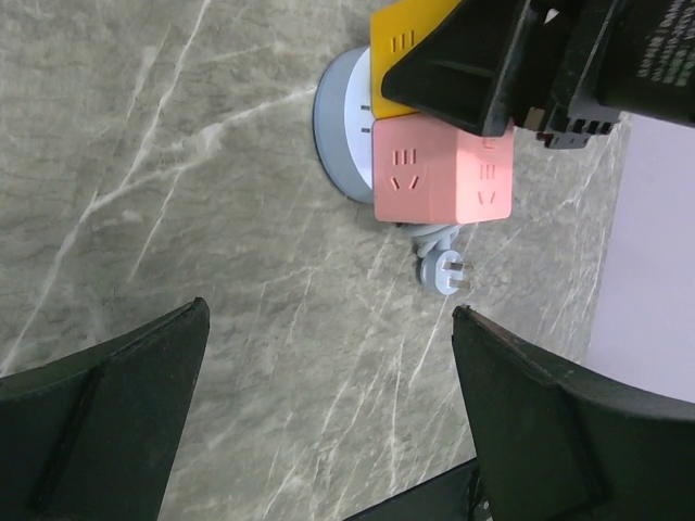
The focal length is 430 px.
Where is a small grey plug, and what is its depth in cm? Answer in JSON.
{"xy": [445, 271], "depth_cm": 34.1}
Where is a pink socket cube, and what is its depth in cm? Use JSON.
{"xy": [440, 174], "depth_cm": 21.9}
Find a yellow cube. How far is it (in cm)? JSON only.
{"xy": [402, 24], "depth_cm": 22.0}
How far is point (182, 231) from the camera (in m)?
0.21
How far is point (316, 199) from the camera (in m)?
0.27
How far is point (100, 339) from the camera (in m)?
0.20
